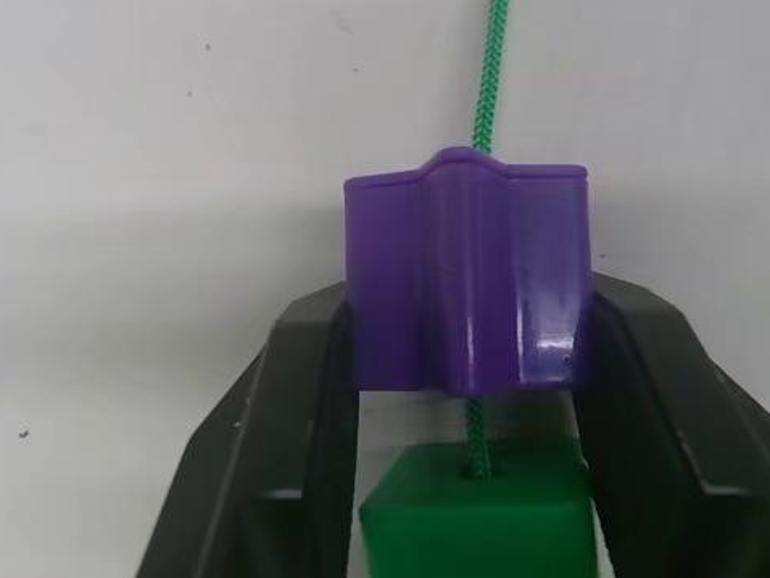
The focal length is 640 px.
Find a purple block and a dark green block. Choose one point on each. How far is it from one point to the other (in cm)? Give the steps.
Purple block: pixel (466, 276), depth ≈ 7.6 cm
Dark green block: pixel (476, 528), depth ≈ 7.9 cm
Offset in the image plane ≈ 3.2 cm
Depth offset = 7.9 − 7.6 = 0.3 cm
Straight-line distance = √(offset in the image plane² + depth offset²) = √(3.2² + 0.3²) = 3.2 cm
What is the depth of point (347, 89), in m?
0.110
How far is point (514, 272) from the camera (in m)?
0.078
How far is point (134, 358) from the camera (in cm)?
11.6
